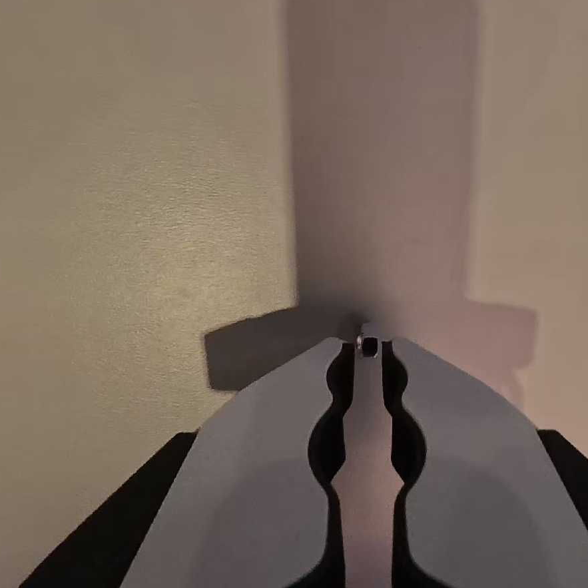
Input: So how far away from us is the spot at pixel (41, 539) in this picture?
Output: 16.3 cm.
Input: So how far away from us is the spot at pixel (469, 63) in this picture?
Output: 14.4 cm.
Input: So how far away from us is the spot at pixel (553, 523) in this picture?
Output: 6.9 cm.
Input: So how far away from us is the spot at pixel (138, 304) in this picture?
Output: 15.3 cm.
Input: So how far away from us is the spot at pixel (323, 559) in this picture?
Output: 6.8 cm.
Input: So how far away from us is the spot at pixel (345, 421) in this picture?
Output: 15.8 cm.
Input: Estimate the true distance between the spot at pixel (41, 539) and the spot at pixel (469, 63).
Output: 18.0 cm.
